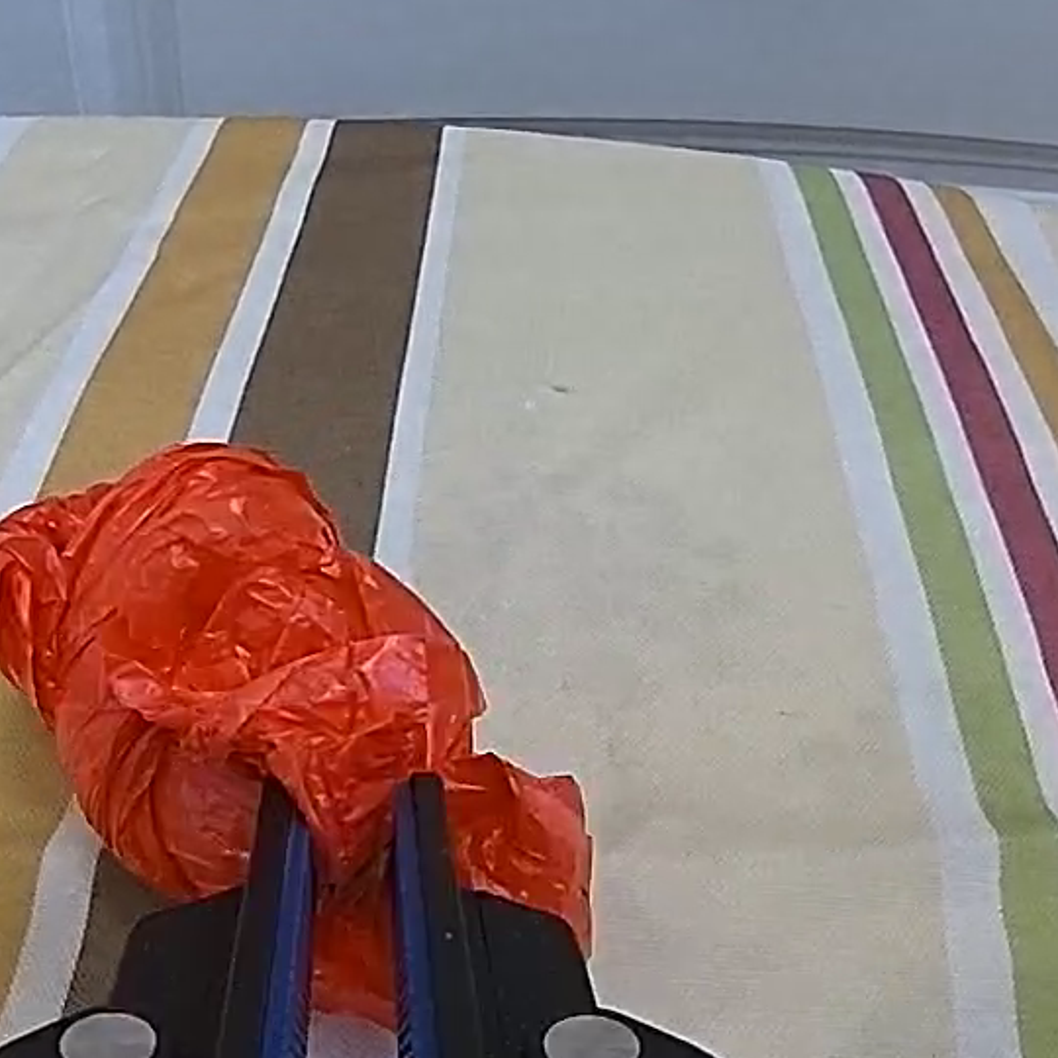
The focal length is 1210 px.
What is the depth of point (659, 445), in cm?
22.4
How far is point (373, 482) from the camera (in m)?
0.217
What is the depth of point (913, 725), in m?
0.174
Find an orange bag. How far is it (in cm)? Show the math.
Pixel: (194, 633)
Opposite edges: (129, 867), (434, 615)
Apparent size = sqrt((434 - 129)^2 + (867 - 615)^2) = 396 px
Physical size: about 4.3 cm
Depth = focal length * physical size / apparent size = 1210 * 4.3 / 396 = 13.1 cm
